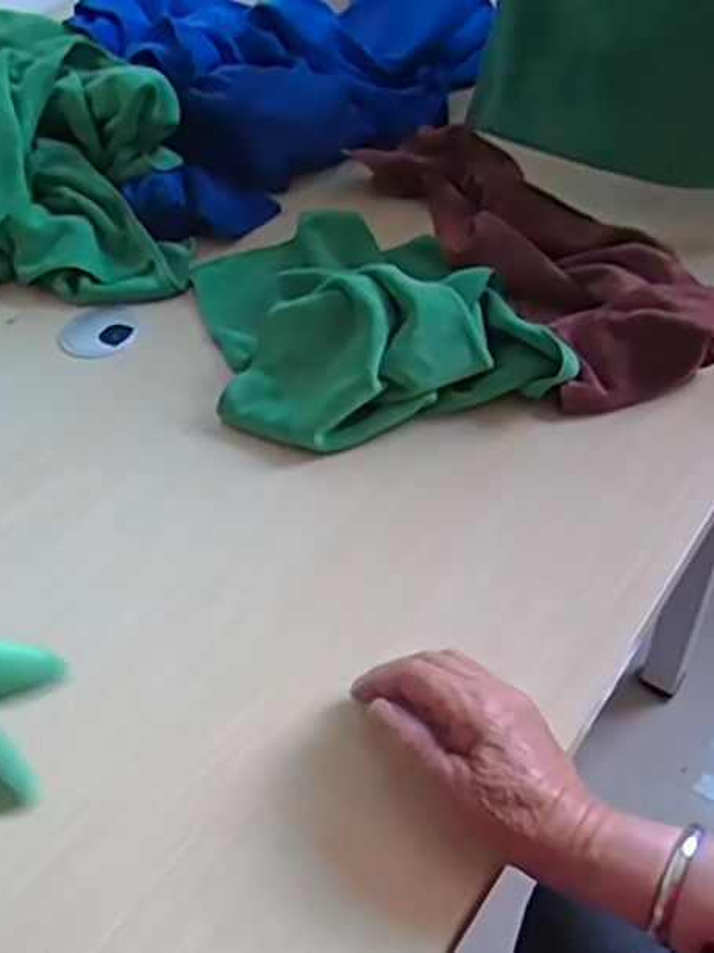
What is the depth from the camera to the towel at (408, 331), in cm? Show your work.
Opposite edges: (222, 420), (552, 331)
Real span parallel to the image plane ≈ 27.2 cm
Span in pixels = √((552 - 222)² + (420 - 331)²) = 342 px
Focal length ≈ 900 px
Depth = focal length × real span / span in pixels = 900 × 27.2 / 342 = 71.6 cm
